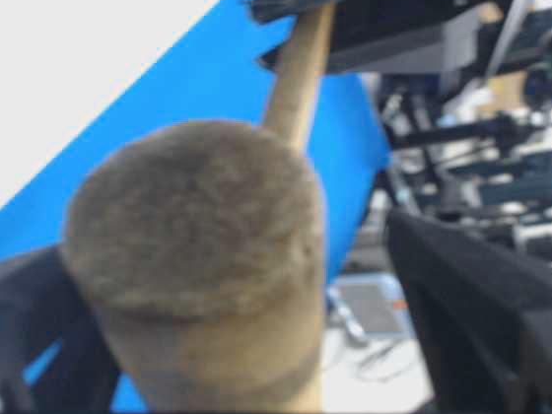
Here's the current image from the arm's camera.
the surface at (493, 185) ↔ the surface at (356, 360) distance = 842 millimetres
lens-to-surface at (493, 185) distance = 2047 millimetres
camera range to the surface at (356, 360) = 2394 millimetres
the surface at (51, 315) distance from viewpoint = 97 millimetres
